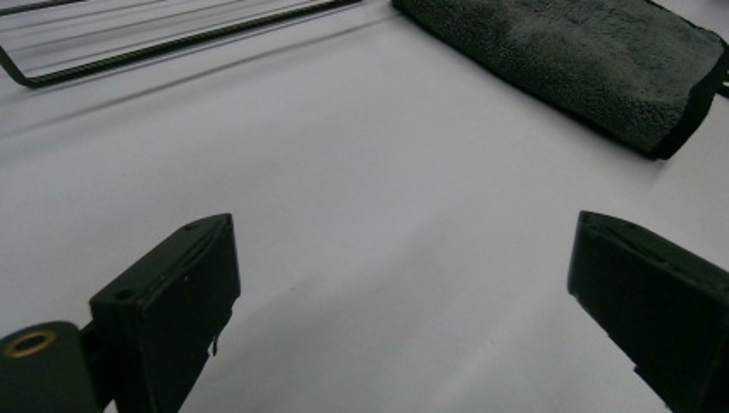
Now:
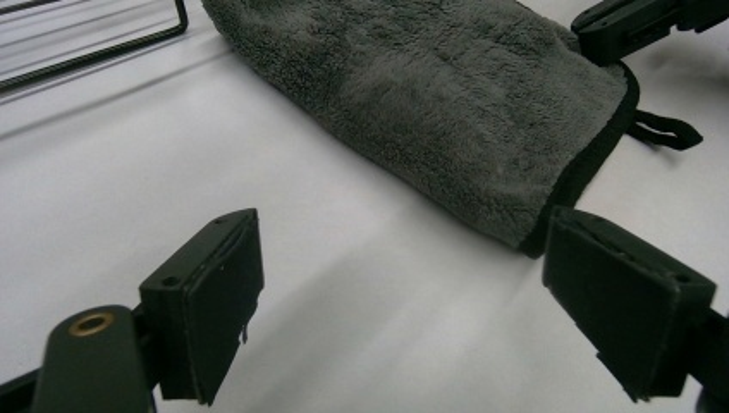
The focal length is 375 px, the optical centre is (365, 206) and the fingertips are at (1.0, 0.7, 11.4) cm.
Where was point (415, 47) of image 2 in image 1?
[549, 13]
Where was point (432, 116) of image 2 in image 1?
[582, 52]
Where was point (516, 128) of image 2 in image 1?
[640, 69]
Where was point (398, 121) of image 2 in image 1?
[557, 55]
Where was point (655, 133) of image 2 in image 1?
out of view
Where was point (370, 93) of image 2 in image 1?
[531, 38]
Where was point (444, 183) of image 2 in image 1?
[601, 94]
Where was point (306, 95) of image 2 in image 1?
[480, 38]
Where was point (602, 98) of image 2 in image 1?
[704, 54]
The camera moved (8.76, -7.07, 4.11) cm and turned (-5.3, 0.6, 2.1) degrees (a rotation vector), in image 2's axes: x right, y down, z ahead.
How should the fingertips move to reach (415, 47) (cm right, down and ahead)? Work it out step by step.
Match in image 1: (549, 13)
Lens distortion: small
Corrected for the turn = (549, 13) rotated by (5.3, -0.6, -2.1) degrees = (546, -39)
Parallax in x = 546 − 415 = 131 px
Pixels from centre = 546 − 365 = 181 px
Depth = (focal length × move right − pixels from centre × move ahead) / parallax = (375 × 8.76 − 181 × 4.11) / 131 = (3285 − 743.91) / 131 = 2541.09 / 131 = 19.4 cm
Right of the camera = (x − centre x) × depth / focal length = (415 − 365) × 19.4 / 375 = 2.6 cm
Down from the camera = (y − centre y) × depth / focal length = (47 − 206) × 19.4 / 375 = -8.2 cm
Offset = (right, down, depth) − fingertips = (2.6, -8.2, 19.4) − (1.0, 0.7, 11.4) = (1.6, -8.9, 8.0) cm
Would closing now pinch that exact spot? no
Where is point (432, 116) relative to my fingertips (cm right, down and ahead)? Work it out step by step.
Match in image 1: (582, 52)
Lens distortion: small
Corrected for the turn = (582, 52) rotated by (5.3, -0.6, -2.1) degrees = (580, 3)
Parallax in x = 580 − 432 = 148 px
Pixels from centre = 580 − 365 = 215 px
Depth = (focal length × move right − pixels from centre × move ahead) / parallax = (375 × 8.76 − 215 × 4.11) / 148 = (3285 − 883.65) / 148 = 2401.35 / 148 = 16.2 cm
Right of the camera = (x − centre x) × depth / focal length = (432 − 365) × 16.2 / 375 = 2.9 cm
Down from the camera = (y − centre y) × depth / focal length = (116 − 206) × 16.2 / 375 = -3.9 cm
Offset = (right, down, depth) − fingertips = (2.9, -3.9, 16.2) − (1.0, 0.7, 11.4) = (1.9, -4.6, 4.8) cm
Would closing now pinch that exact spot? no
